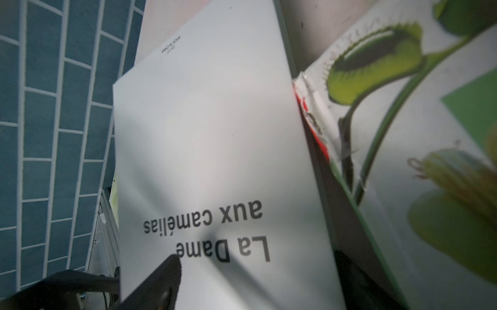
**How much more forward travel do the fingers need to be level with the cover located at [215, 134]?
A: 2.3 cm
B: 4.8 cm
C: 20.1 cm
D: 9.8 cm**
B

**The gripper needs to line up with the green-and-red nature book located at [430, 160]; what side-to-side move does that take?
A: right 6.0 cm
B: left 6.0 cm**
A

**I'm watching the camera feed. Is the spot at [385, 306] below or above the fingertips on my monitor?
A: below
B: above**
A

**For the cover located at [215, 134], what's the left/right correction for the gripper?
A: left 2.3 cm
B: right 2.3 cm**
A

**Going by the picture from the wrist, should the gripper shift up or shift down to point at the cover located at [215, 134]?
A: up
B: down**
A

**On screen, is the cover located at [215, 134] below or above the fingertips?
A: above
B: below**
A

